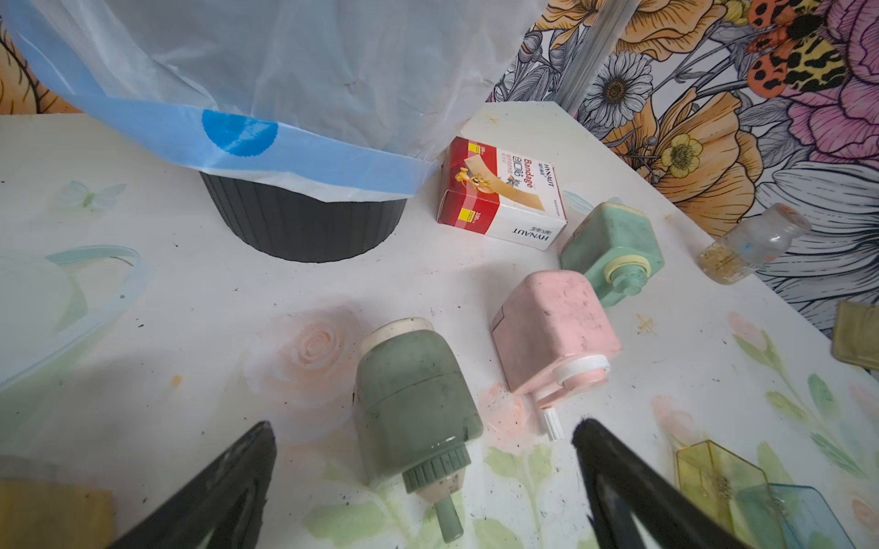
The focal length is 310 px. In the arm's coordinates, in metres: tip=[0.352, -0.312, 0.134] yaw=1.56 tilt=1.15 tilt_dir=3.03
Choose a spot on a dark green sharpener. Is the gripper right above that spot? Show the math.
Dark green sharpener: pixel (419, 395)
Spot straight below the gripper: (403, 466)
Error right in the picture ≈ 0.006 m
Error up in the picture ≈ 0.027 m
Picture right, in the arm's axes = (cos(yaw), sin(yaw)) = (cos(1.56), sin(1.56)) = (0.011, 1.000)
Picture up, in the arm's axes = (-sin(yaw), cos(yaw)) = (-1.000, 0.011)
Move = error right × picture right + error up × picture up = 0.006 × (0.011, 1.000) + 0.027 × (-1.000, 0.011) = (-0.027, 0.006) m
Target = tip + move = (0.352, -0.312) + (-0.027, 0.006) = (0.325, -0.306) m
Length of the move = √((-0.027)² + 0.006²) = 0.028 m
Lined up (within 0.02 m)? 0.028 ≥ 0.02, so no
